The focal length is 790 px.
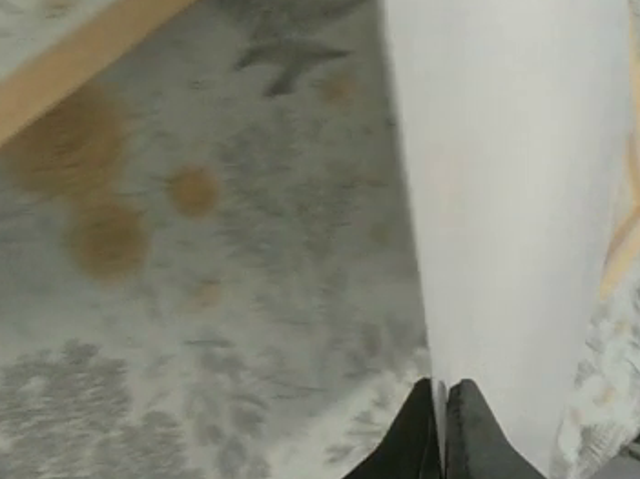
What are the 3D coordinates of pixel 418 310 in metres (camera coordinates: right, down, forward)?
(0.055, 0.040, 0.435)

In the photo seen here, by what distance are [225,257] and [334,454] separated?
139 mm

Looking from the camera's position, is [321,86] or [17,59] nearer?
[17,59]

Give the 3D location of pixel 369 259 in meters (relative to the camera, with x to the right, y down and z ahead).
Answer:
(0.026, 0.010, 0.401)

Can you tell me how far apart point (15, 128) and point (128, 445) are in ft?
0.473

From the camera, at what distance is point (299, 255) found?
37.2cm

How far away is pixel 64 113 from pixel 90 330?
8.3 cm

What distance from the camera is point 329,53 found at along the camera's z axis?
13.96 inches

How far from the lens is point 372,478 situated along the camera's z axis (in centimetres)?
8.7

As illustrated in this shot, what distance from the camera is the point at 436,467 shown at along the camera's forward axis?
0.091 metres

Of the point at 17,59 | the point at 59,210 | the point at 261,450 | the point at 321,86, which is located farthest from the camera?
the point at 261,450

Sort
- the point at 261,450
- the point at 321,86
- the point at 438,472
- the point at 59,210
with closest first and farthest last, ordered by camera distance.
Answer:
the point at 438,472
the point at 59,210
the point at 321,86
the point at 261,450

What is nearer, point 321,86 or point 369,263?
point 321,86

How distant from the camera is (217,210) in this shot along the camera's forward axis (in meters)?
0.340

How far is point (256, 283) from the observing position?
1.185ft

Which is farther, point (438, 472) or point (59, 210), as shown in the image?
point (59, 210)

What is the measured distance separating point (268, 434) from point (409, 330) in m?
0.098

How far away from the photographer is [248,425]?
37.9 cm

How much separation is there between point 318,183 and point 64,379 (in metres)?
0.135

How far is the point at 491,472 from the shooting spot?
0.086m

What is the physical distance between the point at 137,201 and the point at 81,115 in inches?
1.51

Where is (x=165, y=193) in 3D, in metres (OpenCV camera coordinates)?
(-0.059, -0.017, 0.323)

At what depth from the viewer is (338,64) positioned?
35.9 cm
